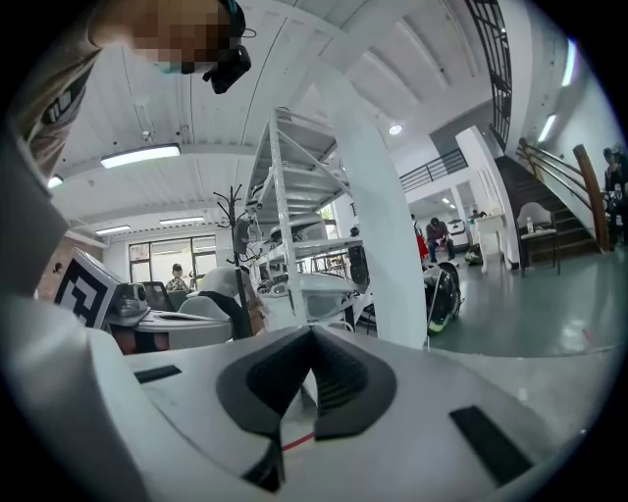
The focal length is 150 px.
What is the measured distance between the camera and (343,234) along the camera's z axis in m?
5.60

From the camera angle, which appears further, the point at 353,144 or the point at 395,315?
the point at 353,144

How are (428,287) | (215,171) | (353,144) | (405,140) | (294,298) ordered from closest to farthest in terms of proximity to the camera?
(294,298), (353,144), (428,287), (215,171), (405,140)

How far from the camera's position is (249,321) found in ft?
3.63

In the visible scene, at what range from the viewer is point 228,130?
1479 millimetres

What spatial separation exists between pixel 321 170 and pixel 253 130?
64.88 inches

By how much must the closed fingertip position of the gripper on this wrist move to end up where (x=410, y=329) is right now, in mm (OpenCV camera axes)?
(478, 332, 480)

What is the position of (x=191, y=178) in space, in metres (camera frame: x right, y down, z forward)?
(-2.250, -1.326, 2.139)

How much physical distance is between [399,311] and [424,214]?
639.2 centimetres

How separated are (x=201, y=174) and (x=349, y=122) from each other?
2.68m

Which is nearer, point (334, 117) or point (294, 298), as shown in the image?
point (294, 298)

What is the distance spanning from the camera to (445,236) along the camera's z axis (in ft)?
7.00

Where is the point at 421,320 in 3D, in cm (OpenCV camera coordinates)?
(58.5, 37.8, 64.9)

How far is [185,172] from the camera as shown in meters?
1.92

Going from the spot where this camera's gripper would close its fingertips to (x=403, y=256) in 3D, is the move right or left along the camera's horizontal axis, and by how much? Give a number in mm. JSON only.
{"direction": "right", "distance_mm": 441}

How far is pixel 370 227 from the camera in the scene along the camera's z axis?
73.8 cm

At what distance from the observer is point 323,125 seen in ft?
2.93

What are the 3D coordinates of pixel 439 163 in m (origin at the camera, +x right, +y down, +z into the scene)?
(4.305, -2.971, 3.699)

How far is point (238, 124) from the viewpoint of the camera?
1.43m

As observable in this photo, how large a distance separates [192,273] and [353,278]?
472.6 cm

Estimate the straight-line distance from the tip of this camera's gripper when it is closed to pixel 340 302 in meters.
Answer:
0.72

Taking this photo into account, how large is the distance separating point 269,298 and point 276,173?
1.12 m

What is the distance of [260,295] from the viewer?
4.683ft

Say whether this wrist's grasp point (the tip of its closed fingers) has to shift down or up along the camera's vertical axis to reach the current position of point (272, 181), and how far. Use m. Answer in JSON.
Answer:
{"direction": "up", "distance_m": 0.428}

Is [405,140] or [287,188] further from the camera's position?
[405,140]

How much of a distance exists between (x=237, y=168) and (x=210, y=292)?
2.25 m

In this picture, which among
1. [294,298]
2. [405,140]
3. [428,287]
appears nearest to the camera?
[294,298]
